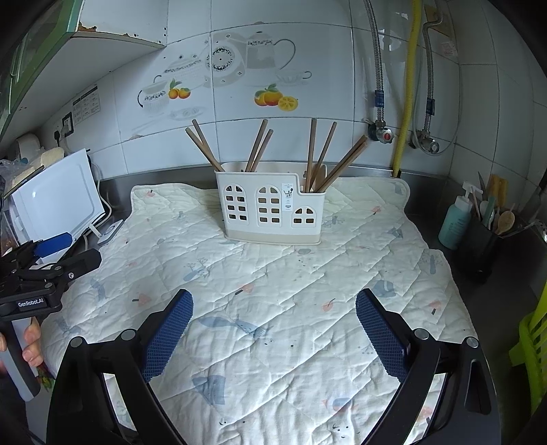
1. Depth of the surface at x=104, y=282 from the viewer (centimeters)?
30.9 cm
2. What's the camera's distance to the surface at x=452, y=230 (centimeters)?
35.0 cm
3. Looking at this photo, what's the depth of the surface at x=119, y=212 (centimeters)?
58.8 cm
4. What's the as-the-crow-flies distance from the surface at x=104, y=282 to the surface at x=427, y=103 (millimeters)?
804 mm
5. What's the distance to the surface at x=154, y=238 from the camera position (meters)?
0.433 m
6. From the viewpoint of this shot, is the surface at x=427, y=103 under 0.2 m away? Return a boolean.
False
